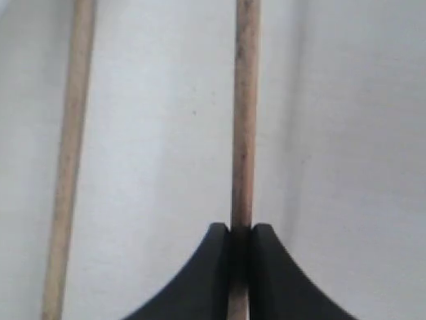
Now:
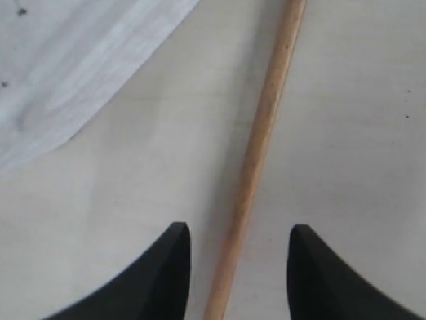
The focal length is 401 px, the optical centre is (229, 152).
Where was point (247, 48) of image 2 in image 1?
[50, 49]
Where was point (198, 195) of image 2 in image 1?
[20, 178]
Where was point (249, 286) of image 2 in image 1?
[71, 256]
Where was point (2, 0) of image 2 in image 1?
out of view
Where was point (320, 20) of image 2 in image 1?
[110, 22]
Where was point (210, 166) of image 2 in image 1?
[27, 153]
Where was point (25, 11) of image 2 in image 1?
out of view
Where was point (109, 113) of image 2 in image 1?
out of view
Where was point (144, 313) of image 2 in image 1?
on the gripper
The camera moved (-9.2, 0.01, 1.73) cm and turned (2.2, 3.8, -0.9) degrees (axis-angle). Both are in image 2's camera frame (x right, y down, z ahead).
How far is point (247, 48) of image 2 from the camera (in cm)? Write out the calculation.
Match in image 1: (50, 49)
Lens distortion: small
With the camera's turn undone = (50, 49) rotated by (-2.2, -3.8, 0.9) degrees = (21, 59)
Parallax in x = 21 - 247 = -226 px
Pixels from centre = 21 - 229 = -208 px
Depth = (focal length * move right - pixels from centre * move ahead) / parallax = (401 * (-9.2) - (-208) * 1.73) / (-226) = (-3689.2 - (-359.84)) / (-226) = -3329.36 / (-226) = 14.7 cm
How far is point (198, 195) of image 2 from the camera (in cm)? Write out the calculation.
Match in image 1: (20, 178)
Lens distortion: small
With the camera's turn undone = (20, 178) rotated by (-2.2, -3.8, 0.9) degrees = (-16, 191)
Parallax in x = -16 - 198 = -214 px
Pixels from centre = -16 - 229 = -245 px
Depth = (focal length * move right - pixels from centre * move ahead) / parallax = (401 * (-9.2) - (-245) * 1.73) / (-214) = (-3689.2 - (-423.85)) / (-214) = -3265.35 / (-214) = 15.3 cm
